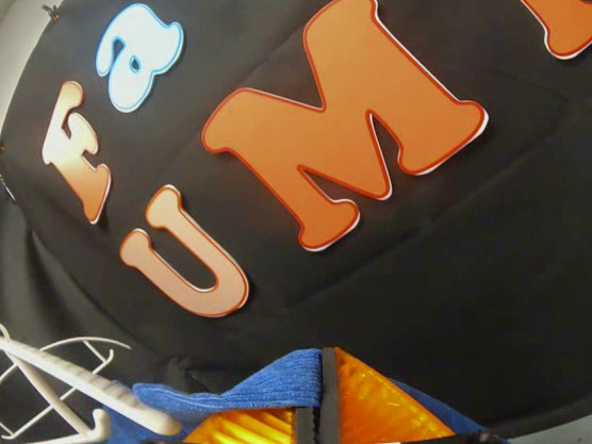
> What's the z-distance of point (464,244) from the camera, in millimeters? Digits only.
498
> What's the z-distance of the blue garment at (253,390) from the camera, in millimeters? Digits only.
105
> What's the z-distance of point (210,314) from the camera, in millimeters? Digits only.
732
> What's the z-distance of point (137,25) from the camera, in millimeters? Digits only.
546
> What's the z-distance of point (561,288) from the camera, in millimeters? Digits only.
473
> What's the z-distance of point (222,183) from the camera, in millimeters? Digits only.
587
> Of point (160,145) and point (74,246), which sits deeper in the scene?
point (74,246)
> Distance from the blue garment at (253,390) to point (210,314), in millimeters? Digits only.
674
